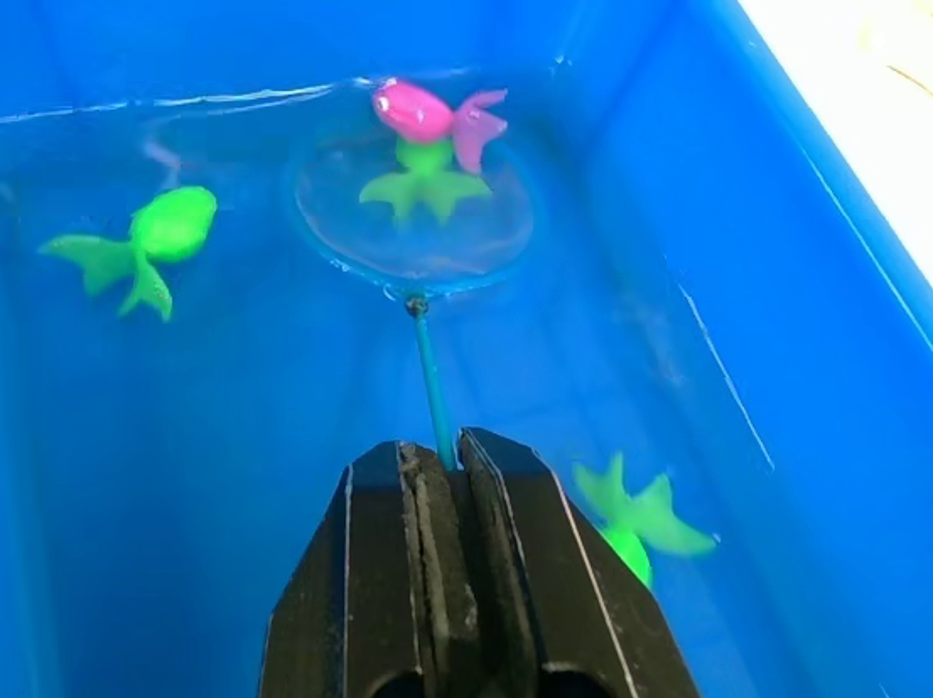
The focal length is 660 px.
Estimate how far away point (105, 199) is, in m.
0.178
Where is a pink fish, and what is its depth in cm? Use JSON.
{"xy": [405, 108], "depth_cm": 18.7}
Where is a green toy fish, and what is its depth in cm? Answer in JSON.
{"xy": [169, 228], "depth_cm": 16.8}
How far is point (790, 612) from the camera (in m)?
0.159
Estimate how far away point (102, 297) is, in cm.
17.0
